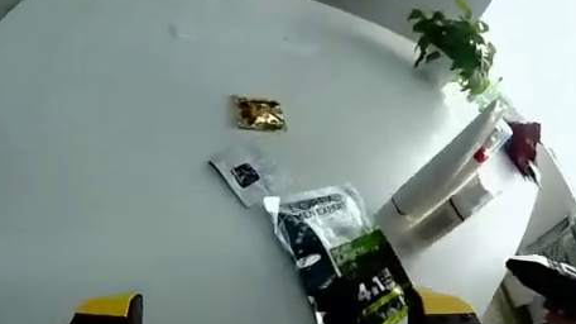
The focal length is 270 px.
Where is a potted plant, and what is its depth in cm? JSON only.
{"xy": [457, 42], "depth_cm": 66.7}
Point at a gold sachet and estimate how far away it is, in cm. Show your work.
Location: (259, 113)
Endpoints: (235, 112), (283, 117)
Size in the image = sqrt((283 - 235)^2 + (117 - 112)^2) = 48 px
True size ≈ 6.3 cm
Depth = focal length * true size / size in the image = 270 * 6.3 / 48 = 35.4 cm
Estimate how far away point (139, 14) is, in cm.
42.2
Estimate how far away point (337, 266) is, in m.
0.23
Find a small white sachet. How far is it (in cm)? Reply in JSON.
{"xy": [244, 175], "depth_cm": 26.2}
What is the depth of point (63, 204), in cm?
17.4
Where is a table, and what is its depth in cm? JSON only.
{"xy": [56, 149], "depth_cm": 19.8}
